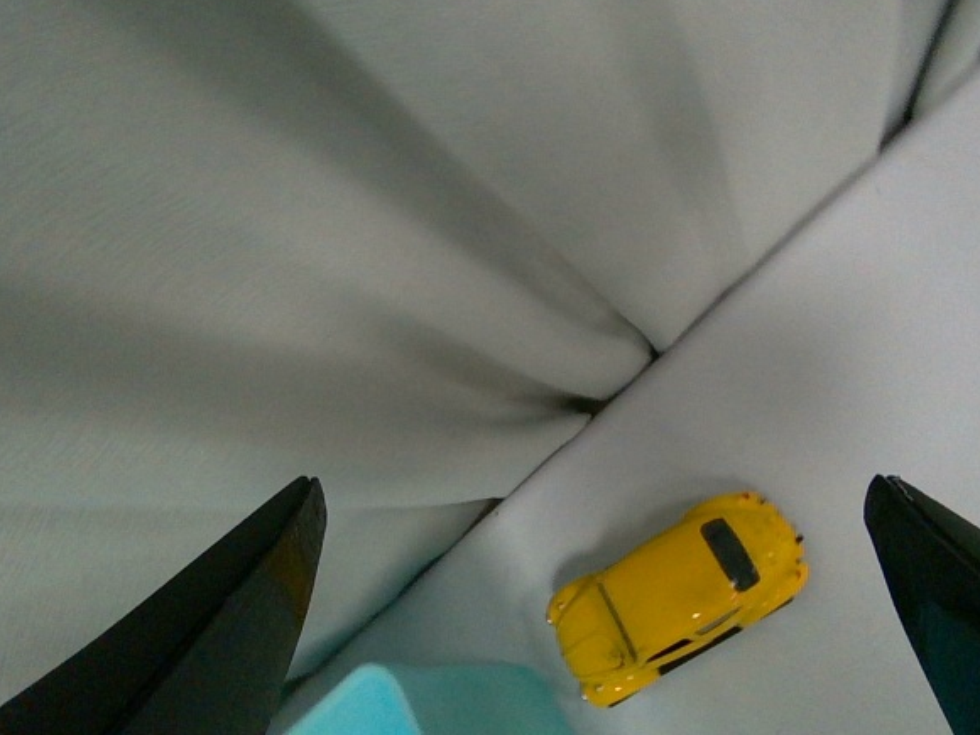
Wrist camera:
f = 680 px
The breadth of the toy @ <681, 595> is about 4.2 centimeters.
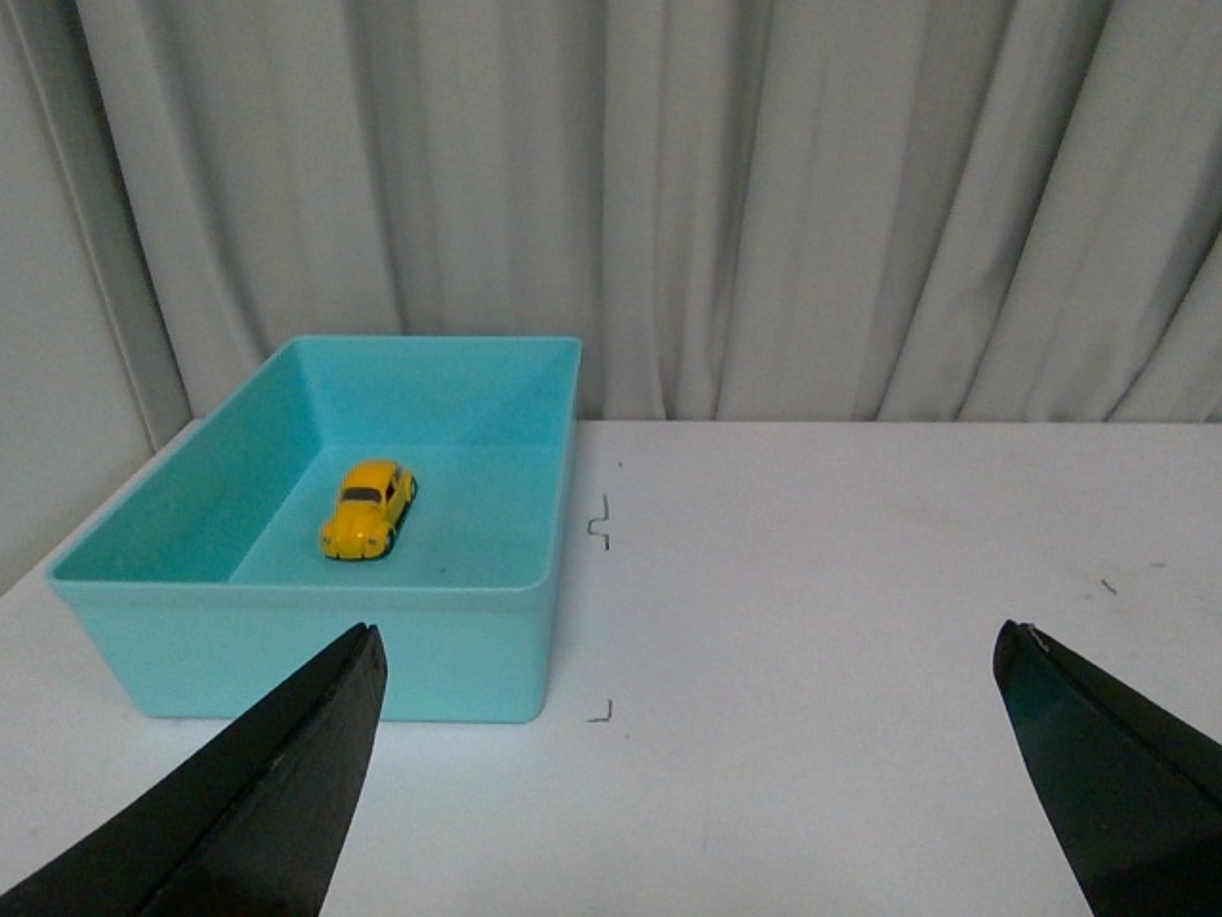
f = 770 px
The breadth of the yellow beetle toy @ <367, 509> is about 4.6 centimeters.
